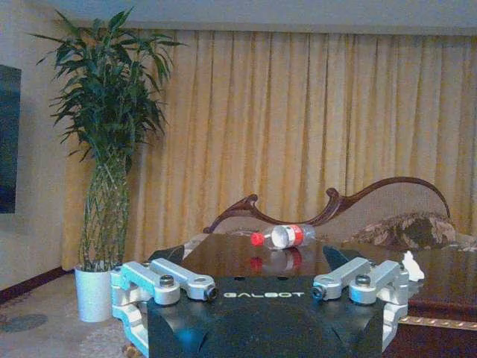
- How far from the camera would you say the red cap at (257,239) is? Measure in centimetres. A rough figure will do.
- 73cm
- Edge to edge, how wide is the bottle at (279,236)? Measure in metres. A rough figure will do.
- 0.06m
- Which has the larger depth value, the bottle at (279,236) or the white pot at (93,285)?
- the white pot
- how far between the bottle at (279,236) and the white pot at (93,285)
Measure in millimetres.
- 1651mm
